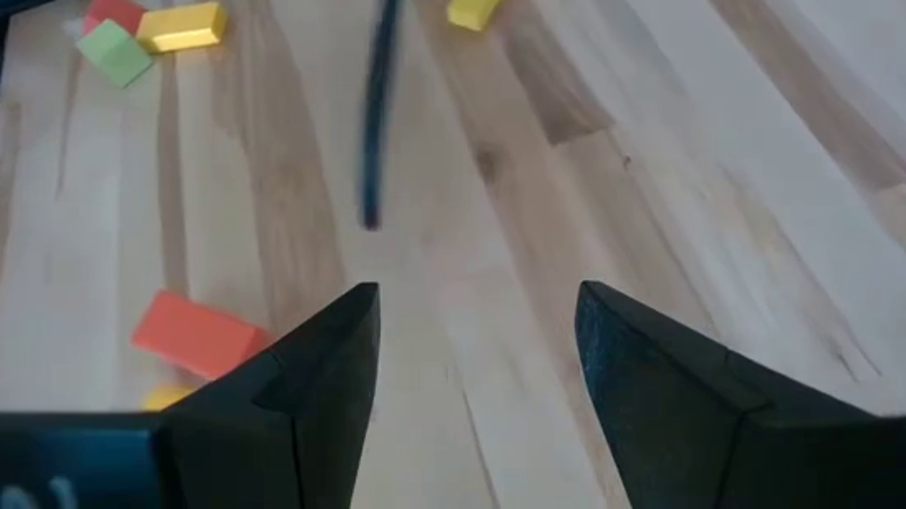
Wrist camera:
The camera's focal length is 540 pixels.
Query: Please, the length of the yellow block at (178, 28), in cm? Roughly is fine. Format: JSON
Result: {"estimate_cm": 7}
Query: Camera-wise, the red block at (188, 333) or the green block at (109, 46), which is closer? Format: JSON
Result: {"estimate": "red block"}
